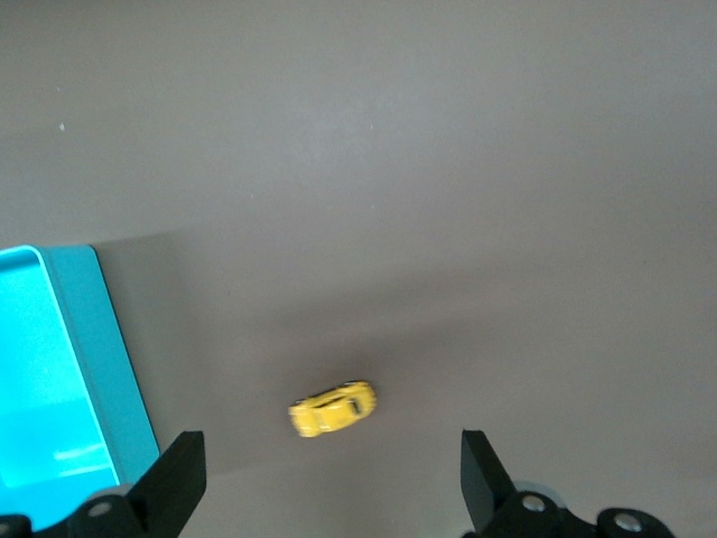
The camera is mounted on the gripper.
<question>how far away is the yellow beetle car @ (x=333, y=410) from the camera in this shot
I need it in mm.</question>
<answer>531</answer>
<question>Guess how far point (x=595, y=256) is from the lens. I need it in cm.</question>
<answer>53.7</answer>
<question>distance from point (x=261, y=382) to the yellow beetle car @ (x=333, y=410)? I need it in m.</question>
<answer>0.108</answer>
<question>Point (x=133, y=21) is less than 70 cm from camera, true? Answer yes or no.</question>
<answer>yes</answer>
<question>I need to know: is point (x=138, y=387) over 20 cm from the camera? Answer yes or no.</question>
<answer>yes</answer>
